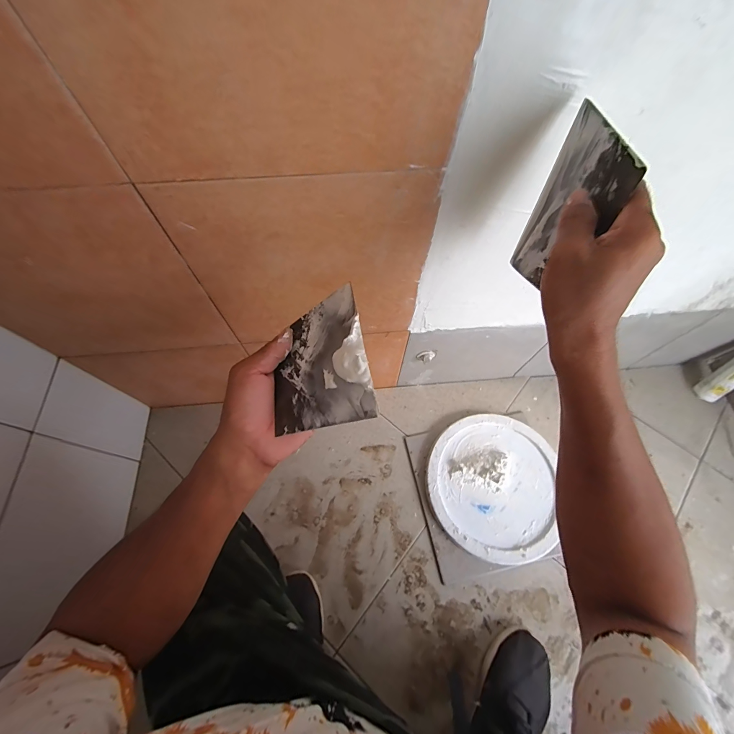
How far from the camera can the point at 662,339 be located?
727 mm

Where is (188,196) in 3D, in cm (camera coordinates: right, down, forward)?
(-16.6, -15.9, 30.6)

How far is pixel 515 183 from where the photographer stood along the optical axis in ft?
1.083

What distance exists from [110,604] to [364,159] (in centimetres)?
43.7

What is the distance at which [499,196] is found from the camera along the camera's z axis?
0.343 m

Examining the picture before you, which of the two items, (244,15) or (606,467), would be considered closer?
(244,15)

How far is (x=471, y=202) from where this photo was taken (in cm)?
34.8

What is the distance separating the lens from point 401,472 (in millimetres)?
742

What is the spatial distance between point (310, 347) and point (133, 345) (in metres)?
0.402

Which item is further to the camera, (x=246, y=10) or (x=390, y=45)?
(x=390, y=45)

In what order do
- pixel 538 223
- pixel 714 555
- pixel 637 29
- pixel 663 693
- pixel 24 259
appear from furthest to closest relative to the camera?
pixel 714 555 > pixel 24 259 > pixel 538 223 > pixel 637 29 > pixel 663 693

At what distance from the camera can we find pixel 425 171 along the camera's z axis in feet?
1.023

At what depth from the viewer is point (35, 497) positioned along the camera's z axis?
517 millimetres

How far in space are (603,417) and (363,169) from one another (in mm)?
292

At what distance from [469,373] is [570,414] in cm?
54.7

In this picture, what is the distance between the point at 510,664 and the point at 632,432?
0.553m

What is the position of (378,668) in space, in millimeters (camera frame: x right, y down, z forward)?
(20, 556, 603)

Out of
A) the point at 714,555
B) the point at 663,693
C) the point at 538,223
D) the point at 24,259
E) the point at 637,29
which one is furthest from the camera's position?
the point at 714,555

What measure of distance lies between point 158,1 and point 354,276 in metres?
0.278

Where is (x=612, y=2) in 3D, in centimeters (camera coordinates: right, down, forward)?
(16.3, -24.1, 21.7)

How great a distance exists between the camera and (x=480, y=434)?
0.762m

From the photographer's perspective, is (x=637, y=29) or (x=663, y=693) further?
(x=637, y=29)

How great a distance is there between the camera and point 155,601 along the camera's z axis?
28.2 centimetres
